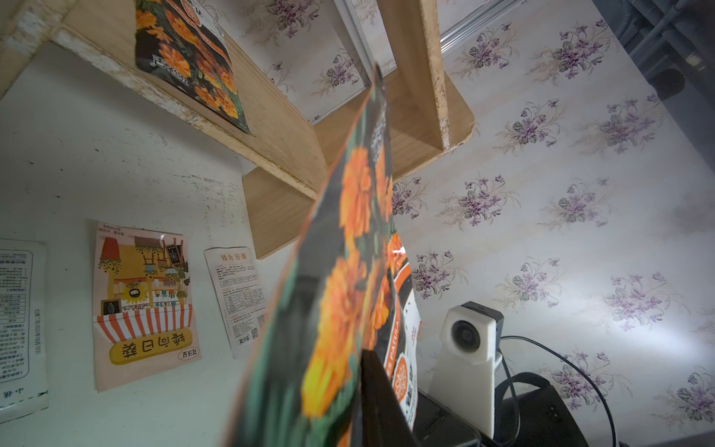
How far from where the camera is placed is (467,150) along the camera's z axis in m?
0.708

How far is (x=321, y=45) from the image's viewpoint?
596 mm

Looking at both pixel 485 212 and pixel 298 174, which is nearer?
pixel 298 174

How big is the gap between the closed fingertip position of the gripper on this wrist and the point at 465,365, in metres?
0.144

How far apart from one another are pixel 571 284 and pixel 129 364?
854 mm

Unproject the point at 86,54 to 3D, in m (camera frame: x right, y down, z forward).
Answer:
(-0.167, -0.097, 0.157)

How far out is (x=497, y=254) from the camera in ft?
2.195

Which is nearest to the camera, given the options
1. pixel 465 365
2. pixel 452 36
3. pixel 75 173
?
pixel 465 365

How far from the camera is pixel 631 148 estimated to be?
60.0cm

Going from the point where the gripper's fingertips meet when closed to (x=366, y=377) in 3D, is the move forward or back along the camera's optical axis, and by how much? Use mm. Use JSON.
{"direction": "back", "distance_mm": 17}

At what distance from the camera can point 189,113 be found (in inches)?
8.42

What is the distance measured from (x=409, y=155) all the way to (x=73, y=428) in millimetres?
500

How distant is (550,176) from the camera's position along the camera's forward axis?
0.646 m

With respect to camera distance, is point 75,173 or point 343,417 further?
point 75,173

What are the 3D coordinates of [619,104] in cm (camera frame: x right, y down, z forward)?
(65.0, -26.4, 61.1)

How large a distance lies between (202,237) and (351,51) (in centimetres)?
53.5

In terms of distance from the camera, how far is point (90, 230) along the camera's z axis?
11.66 inches

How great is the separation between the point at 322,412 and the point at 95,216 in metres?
0.395

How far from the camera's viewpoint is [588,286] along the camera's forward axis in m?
0.606

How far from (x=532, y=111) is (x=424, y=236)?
1.377ft

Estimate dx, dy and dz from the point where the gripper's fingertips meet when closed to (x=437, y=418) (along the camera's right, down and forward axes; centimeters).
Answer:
(6.6, 9.3, 9.9)

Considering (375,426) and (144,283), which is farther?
(144,283)

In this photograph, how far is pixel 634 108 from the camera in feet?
1.975

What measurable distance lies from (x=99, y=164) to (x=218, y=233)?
184 mm

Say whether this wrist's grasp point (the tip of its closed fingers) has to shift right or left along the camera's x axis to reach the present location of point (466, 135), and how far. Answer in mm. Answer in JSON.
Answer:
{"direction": "right", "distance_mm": 186}

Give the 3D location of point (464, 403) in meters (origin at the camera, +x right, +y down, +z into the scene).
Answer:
(0.086, 0.131, 0.191)

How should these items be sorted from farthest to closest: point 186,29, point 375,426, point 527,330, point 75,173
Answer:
point 527,330 → point 75,173 → point 186,29 → point 375,426
